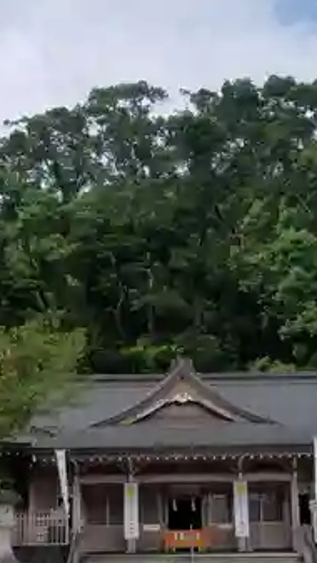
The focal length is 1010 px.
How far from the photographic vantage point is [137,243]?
47.6 m

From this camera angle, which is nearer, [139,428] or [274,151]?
[139,428]

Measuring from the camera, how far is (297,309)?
43.1m

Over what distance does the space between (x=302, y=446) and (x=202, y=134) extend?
1238 inches

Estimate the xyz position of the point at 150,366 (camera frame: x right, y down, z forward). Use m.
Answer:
(-0.33, 3.67, 43.67)

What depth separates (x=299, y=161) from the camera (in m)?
54.1

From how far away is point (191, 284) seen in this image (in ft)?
157

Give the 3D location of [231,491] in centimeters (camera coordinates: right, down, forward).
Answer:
(207, 599, 2852)

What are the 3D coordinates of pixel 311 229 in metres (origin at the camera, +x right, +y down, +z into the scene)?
(7.50, -2.53, 49.85)

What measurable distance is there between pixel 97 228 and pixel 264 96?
2000 cm

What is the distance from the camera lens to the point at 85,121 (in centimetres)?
6183

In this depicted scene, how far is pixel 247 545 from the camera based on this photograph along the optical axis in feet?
88.9

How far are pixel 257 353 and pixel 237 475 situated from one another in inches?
755

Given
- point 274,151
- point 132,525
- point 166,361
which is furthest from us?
point 274,151

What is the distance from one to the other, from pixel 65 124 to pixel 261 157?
1213cm

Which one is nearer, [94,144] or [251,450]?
[251,450]

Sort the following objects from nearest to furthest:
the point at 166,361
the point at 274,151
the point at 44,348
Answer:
1. the point at 44,348
2. the point at 166,361
3. the point at 274,151

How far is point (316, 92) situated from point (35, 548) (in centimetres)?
4377

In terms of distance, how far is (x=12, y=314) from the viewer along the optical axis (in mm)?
41602

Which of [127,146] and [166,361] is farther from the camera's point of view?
[127,146]

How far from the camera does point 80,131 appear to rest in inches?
2428

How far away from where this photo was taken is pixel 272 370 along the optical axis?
40.5 metres

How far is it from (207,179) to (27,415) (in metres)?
33.9
